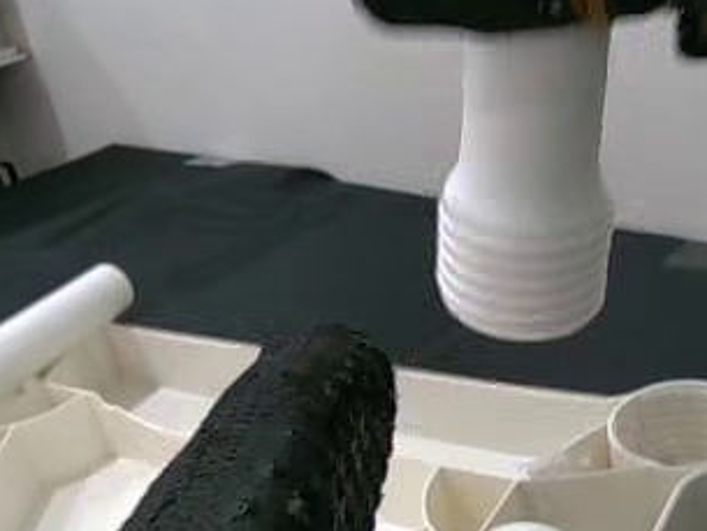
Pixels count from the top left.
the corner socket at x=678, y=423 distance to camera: 311 mm
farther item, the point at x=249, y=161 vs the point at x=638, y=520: The point at x=249, y=161
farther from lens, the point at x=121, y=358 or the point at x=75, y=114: The point at x=75, y=114
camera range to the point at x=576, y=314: 278 mm
